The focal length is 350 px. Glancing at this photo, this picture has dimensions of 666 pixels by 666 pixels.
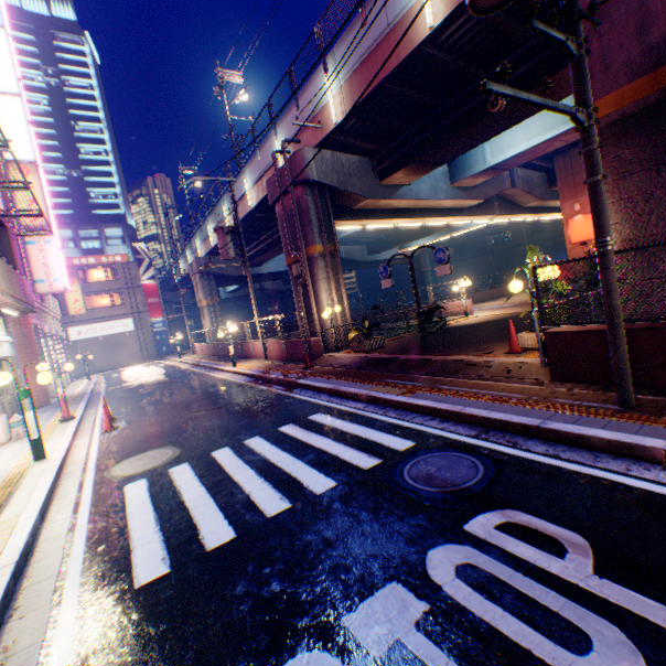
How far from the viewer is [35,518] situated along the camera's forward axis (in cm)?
519

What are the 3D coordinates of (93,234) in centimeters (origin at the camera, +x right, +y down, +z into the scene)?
(-4280, -1769, 6299)

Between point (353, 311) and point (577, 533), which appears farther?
point (353, 311)

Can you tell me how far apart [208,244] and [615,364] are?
32.4 m

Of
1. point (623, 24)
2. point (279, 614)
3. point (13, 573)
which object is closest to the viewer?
point (279, 614)

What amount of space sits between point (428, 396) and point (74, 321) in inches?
1707

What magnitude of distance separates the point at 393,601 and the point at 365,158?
17.8 m

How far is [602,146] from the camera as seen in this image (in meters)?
6.67

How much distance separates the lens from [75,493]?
6372mm

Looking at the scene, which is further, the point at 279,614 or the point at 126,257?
the point at 126,257

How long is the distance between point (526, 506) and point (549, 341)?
3.91m

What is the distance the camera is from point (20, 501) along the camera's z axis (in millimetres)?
5969

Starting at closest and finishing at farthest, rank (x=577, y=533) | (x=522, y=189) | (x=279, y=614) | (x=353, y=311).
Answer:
(x=279, y=614), (x=577, y=533), (x=522, y=189), (x=353, y=311)

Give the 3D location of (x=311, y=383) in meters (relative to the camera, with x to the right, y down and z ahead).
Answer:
(-0.67, 1.55, 11.01)

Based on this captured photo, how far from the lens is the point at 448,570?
3.09 meters

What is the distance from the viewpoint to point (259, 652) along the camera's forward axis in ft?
8.81

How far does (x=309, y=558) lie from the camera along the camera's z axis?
3.58 meters

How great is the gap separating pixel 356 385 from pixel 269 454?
12.1ft

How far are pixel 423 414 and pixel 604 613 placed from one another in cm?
451

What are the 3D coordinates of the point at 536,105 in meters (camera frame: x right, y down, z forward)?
(2.43, -2.72, 4.15)

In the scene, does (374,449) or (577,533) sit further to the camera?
(374,449)

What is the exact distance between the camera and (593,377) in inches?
241

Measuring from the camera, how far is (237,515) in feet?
15.2
